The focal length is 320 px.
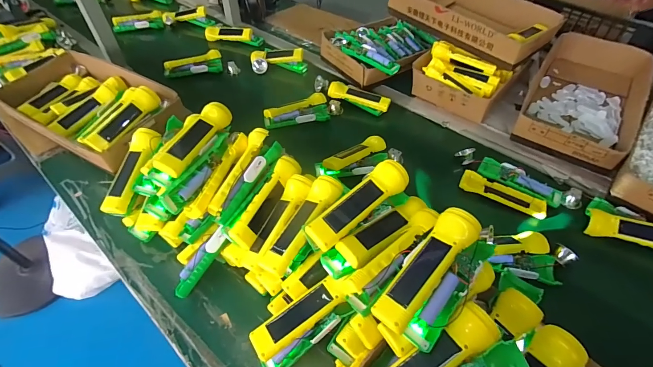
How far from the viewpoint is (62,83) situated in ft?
2.870

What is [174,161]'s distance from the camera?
0.523 metres

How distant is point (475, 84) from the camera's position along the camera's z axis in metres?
0.849

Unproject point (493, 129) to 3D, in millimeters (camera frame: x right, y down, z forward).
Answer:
(430, -138, 837)

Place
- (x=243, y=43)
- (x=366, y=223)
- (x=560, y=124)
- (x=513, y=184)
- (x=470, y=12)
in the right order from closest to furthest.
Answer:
(x=366, y=223) → (x=513, y=184) → (x=560, y=124) → (x=470, y=12) → (x=243, y=43)

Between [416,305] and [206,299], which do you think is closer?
[416,305]

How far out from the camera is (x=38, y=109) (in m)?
0.806

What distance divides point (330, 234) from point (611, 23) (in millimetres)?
1086

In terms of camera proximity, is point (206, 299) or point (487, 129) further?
point (487, 129)

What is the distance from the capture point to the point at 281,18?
1.284 m

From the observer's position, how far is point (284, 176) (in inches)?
21.46

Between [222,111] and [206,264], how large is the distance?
0.908ft

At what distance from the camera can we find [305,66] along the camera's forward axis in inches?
40.59

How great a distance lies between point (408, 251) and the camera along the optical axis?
0.412 metres

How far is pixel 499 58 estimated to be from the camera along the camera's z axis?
817mm

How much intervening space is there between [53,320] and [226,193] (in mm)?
1268

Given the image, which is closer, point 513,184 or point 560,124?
point 513,184

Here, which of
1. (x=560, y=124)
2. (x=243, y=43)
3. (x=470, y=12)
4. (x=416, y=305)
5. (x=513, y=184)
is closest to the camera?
(x=416, y=305)

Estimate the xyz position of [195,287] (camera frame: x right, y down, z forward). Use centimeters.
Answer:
(-21.5, 17.2, 53.3)

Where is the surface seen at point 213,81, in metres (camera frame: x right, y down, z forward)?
(-0.372, -0.336, 1.069)

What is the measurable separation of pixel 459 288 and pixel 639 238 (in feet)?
1.653

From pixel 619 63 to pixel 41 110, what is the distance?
5.051ft

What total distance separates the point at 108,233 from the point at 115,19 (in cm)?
105.2
